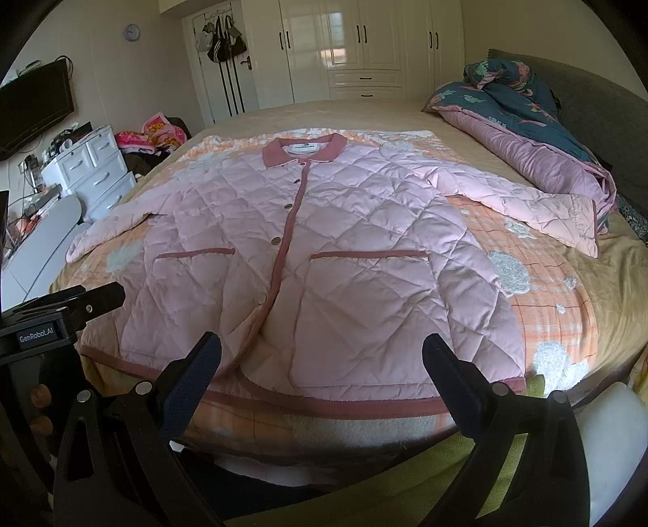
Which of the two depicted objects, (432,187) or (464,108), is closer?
(432,187)

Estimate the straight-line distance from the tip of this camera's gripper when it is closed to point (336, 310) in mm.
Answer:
112

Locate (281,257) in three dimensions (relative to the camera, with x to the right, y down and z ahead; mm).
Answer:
(-51, -12, 301)

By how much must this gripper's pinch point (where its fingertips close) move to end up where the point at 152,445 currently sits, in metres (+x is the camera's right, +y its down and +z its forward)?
(-0.047, 0.011, -0.088)

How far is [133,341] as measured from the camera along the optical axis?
227mm

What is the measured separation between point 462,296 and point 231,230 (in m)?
0.326

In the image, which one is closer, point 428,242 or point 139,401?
point 139,401

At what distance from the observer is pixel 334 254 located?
29.7 cm

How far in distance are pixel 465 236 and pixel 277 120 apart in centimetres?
116.8

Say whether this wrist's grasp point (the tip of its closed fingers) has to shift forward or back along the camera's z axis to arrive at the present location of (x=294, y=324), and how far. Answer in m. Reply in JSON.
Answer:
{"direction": "forward", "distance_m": 0.106}

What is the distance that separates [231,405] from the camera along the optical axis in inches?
7.97

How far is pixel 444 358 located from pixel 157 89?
3.137 meters

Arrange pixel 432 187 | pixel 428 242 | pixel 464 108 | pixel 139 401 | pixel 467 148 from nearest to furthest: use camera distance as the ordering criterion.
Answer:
pixel 139 401, pixel 428 242, pixel 432 187, pixel 467 148, pixel 464 108

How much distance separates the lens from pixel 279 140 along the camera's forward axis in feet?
2.092

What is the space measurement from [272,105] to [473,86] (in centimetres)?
211.6

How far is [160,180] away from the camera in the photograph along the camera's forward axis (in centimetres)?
66.7

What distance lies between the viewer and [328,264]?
28.4 cm

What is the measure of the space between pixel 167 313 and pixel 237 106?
134.43 inches

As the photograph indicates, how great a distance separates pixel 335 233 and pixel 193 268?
0.639ft

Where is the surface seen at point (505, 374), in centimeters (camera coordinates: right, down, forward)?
(17.2, 10.1, 17.1)

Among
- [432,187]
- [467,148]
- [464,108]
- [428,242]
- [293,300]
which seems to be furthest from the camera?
[464,108]

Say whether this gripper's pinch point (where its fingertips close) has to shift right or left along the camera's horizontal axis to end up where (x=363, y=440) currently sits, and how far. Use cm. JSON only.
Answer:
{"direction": "right", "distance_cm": 3.4}

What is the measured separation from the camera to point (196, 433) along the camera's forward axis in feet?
0.645

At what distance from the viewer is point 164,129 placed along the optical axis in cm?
168.4

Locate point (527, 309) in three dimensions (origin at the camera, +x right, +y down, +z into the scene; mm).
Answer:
(254, 52, 227)

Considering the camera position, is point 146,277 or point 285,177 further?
point 285,177

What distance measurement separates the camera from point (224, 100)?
2.599 m
